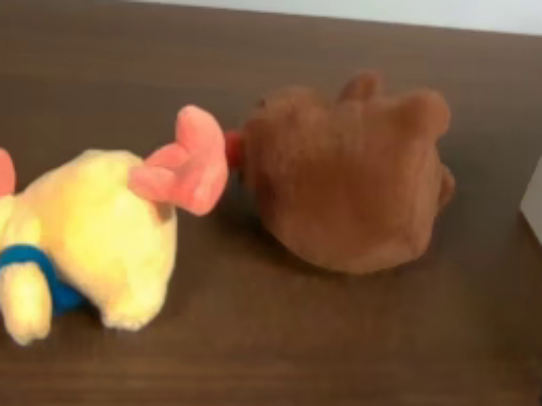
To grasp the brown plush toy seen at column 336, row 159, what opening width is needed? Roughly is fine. 9 centimetres
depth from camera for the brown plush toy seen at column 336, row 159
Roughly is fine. 33 centimetres
